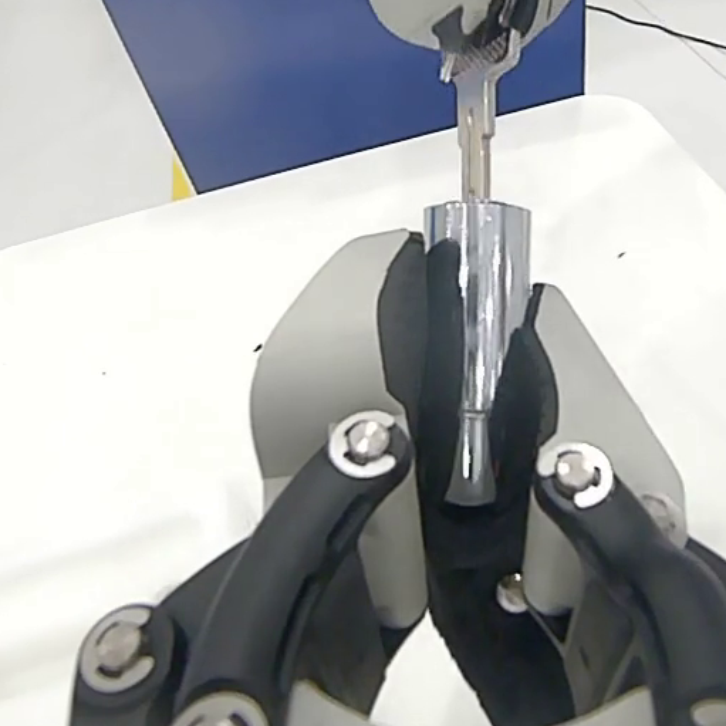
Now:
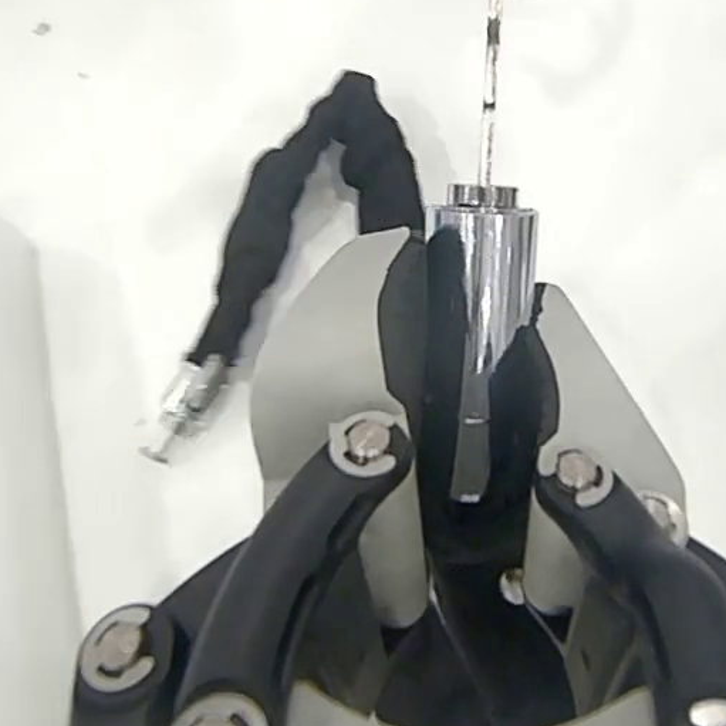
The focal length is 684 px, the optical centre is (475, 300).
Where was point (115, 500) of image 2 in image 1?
out of view
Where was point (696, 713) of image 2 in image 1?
on the gripper
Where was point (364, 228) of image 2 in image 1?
hidden
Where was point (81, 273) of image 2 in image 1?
hidden
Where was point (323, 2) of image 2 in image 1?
hidden
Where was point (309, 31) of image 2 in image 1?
hidden
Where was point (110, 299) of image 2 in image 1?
hidden
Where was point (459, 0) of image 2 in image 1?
hidden
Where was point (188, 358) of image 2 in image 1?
hidden
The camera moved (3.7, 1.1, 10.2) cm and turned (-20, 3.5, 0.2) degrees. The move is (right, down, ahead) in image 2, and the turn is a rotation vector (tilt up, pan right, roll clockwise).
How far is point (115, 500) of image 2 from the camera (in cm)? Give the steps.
In image 1: out of view, so can't triangulate
Estimated depth ≈ 22.9 cm
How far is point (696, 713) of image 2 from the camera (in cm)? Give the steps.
In image 1: it moves with the camera, so can't triangulate
Estimated depth ≈ 6.0 cm
